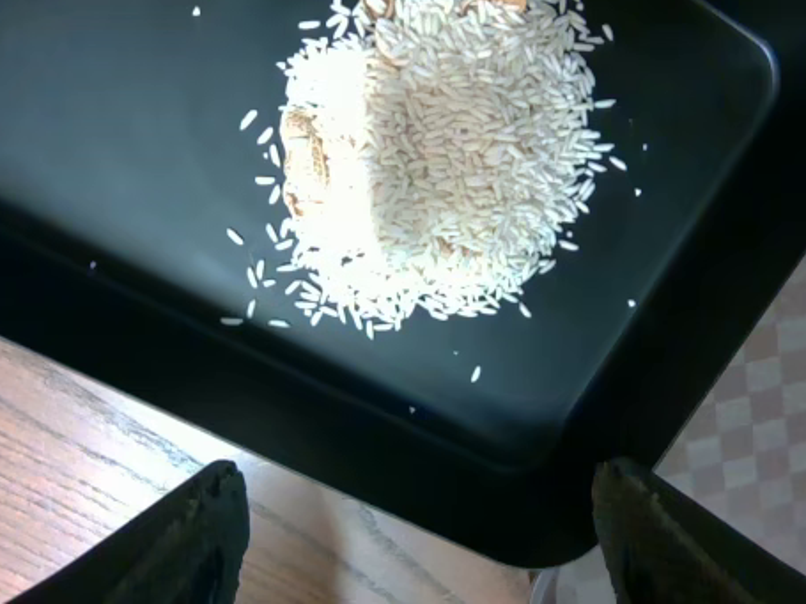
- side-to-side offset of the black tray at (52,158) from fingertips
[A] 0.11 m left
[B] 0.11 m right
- A
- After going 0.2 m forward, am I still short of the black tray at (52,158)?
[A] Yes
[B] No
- B
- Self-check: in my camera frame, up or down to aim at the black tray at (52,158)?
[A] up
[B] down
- A
